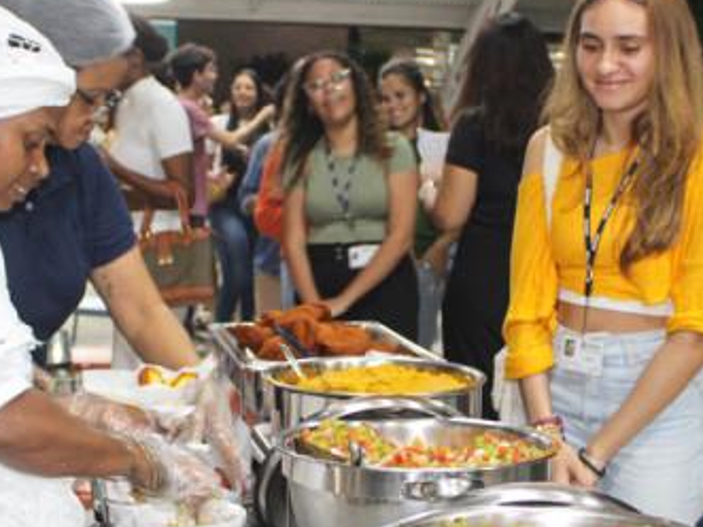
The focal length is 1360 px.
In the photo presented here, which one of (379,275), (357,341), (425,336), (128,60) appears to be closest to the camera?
(128,60)

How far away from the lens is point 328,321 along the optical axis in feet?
10.7

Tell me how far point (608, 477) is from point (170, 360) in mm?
835

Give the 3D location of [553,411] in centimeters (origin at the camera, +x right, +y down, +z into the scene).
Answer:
(36, 26, 238)

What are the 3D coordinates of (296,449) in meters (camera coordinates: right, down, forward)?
(-0.08, 0.26, 1.88)

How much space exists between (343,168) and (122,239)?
1.96 m

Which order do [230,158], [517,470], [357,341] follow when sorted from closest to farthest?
[517,470], [357,341], [230,158]

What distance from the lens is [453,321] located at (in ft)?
13.5

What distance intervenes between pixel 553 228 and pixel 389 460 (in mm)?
707

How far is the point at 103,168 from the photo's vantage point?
235 cm

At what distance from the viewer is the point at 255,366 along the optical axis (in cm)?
278

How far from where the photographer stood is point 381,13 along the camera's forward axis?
13767 millimetres

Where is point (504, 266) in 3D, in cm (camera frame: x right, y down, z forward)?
(45, 1, 400)

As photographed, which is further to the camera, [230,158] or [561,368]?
[230,158]

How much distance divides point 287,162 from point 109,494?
2.39m

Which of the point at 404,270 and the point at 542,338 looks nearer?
the point at 542,338

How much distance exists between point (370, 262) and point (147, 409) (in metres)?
2.34

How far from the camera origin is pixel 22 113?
1503 mm

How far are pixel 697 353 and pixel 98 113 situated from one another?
1010 millimetres

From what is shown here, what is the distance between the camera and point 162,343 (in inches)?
98.9

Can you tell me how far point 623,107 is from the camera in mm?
2205

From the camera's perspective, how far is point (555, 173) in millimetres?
2332

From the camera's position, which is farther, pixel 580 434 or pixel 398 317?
pixel 398 317
